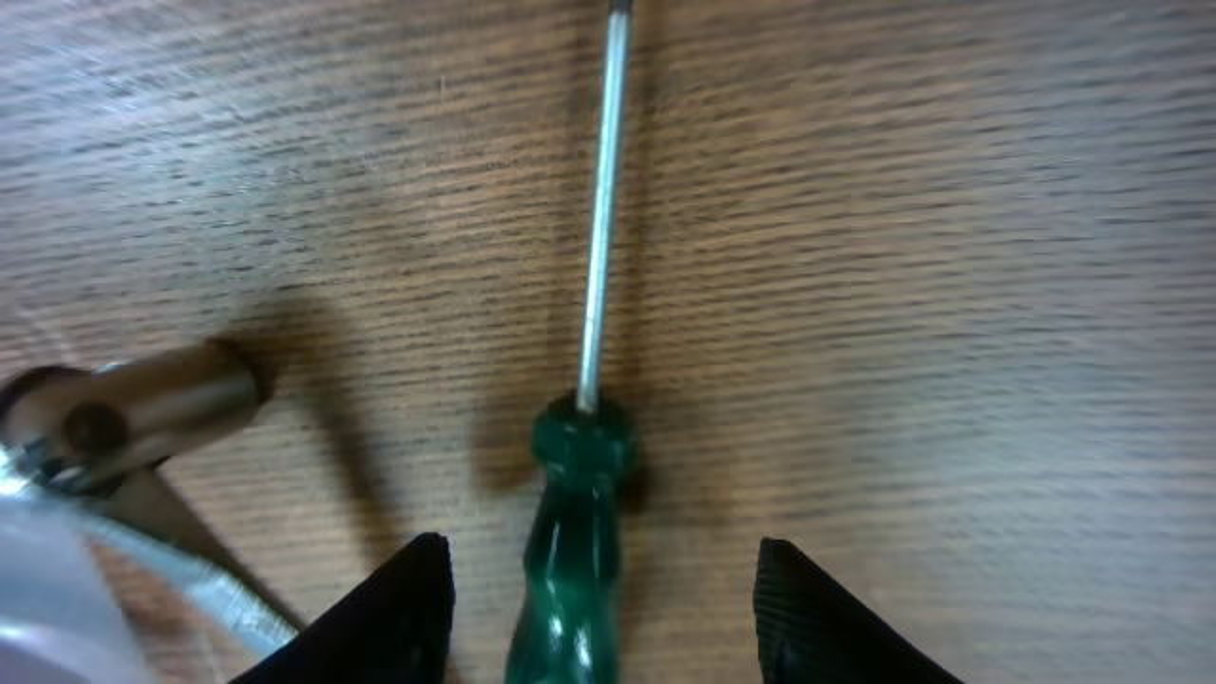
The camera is 92 millimetres above the table.
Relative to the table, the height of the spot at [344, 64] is 0 millimetres.
